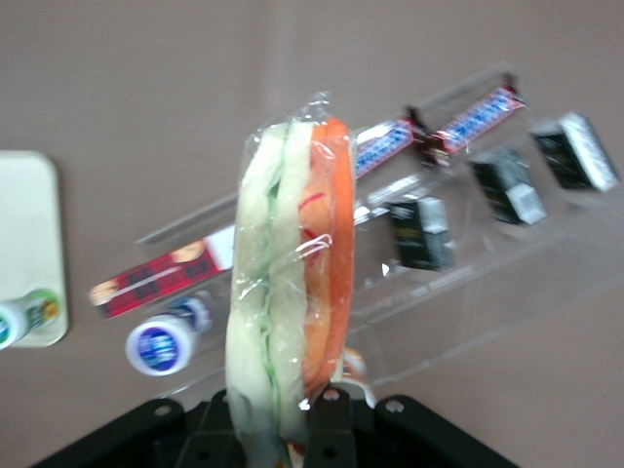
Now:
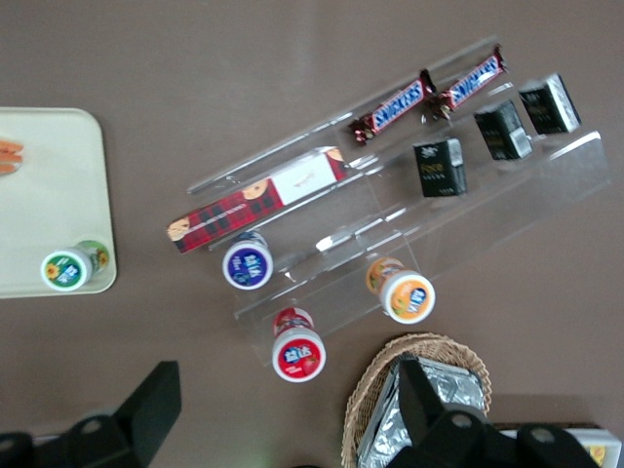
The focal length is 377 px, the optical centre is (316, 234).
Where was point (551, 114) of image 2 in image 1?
[574, 166]
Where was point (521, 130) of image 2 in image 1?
[527, 188]
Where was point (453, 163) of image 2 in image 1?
[432, 229]
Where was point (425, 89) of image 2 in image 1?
[414, 130]
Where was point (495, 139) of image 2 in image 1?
[494, 197]
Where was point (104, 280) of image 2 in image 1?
[54, 332]
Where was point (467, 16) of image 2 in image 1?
[475, 40]
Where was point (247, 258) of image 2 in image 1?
[157, 339]
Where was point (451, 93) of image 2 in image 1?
[445, 134]
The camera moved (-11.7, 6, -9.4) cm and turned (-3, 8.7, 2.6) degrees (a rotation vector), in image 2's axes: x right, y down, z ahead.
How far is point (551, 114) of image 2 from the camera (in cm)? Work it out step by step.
Same point in image 1: (574, 166)
Lens distortion: small
Corrected for the turn = (574, 166) rotated by (3, -8.7, -2.6) degrees = (496, 142)
Disparity in x = 496 - 551 = -55 px
Pixels from centre = 496 - 316 = 180 px
Depth = (focal length * move right - pixels from centre * move ahead) / disparity = (377 * (-11.7) - 180 * (-9.4)) / (-55) = (-4410.9 - (-1692)) / (-55) = -2718.9 / (-55) = 49.4 cm
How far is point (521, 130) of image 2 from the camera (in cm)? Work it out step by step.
Same point in image 1: (527, 188)
Lens distortion: small
Corrected for the turn = (527, 188) rotated by (3, -8.7, -2.6) degrees = (456, 164)
Disparity in x = 456 - 521 = -65 px
Pixels from centre = 456 - 316 = 140 px
Depth = (focal length * move right - pixels from centre * move ahead) / disparity = (377 * (-11.7) - 140 * (-9.4)) / (-65) = (-4410.9 - (-1316)) / (-65) = -3094.9 / (-65) = 47.6 cm
